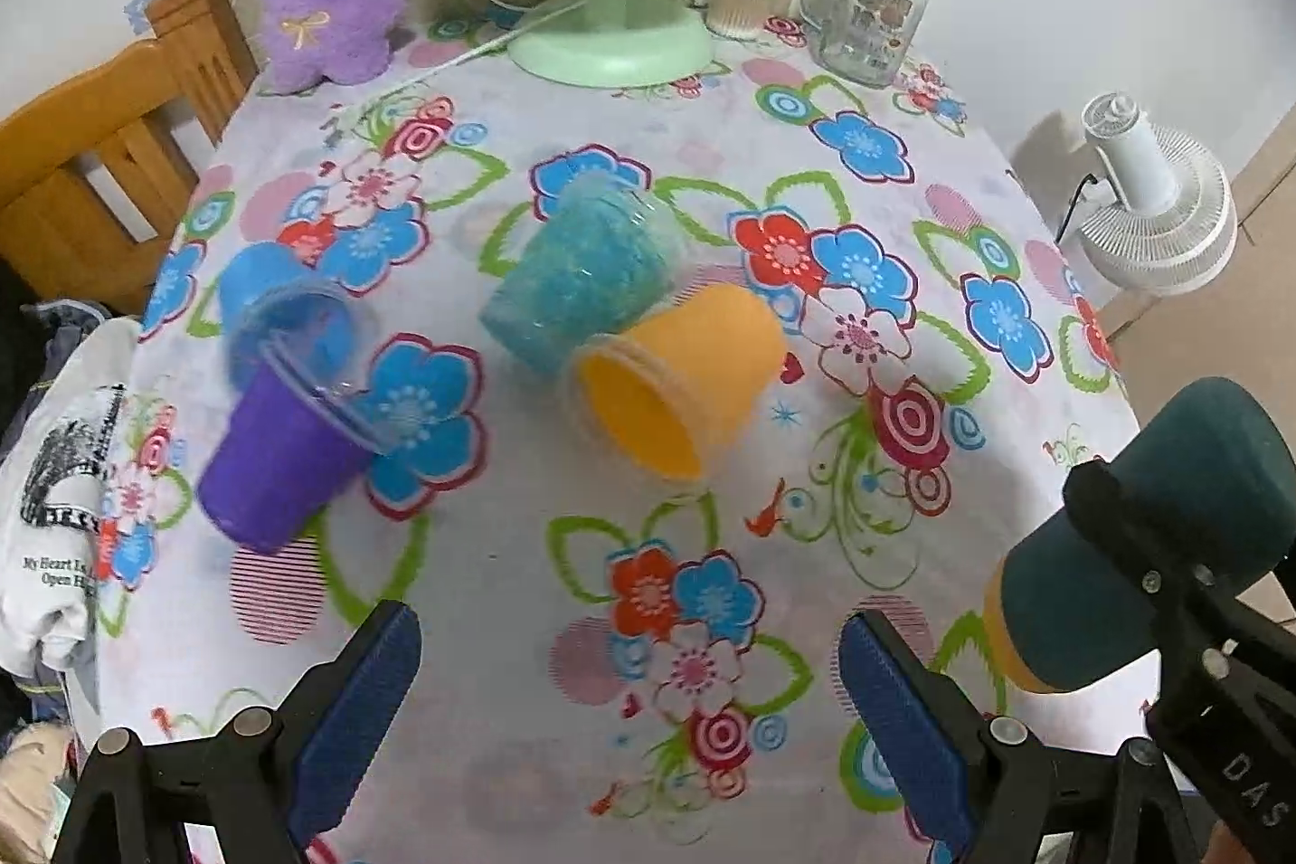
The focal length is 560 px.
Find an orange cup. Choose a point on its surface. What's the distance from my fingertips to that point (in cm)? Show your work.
Where the fingertips would meet: pixel (624, 596), depth ≈ 13.1 cm
Orange cup: pixel (673, 387), depth ≈ 19.0 cm
Ahead = object depth - fingertip depth = 19.0 - 13.1 = 5.9 cm
Right of the fingertips ≈ 1.7 cm
Down from the fingertips ≈ -5.7 cm
Total distance = sqrt(ahead^2 + right^2 + down^2) = sqrt(5.9^2 + 1.7^2 + (-5.7)^2) = 8.4 cm
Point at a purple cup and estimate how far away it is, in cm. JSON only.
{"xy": [291, 448], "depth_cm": 19.2}
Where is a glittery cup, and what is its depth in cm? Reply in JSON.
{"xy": [602, 261], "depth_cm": 22.2}
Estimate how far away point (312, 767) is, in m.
0.064
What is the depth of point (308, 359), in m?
0.238
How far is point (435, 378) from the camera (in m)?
0.267
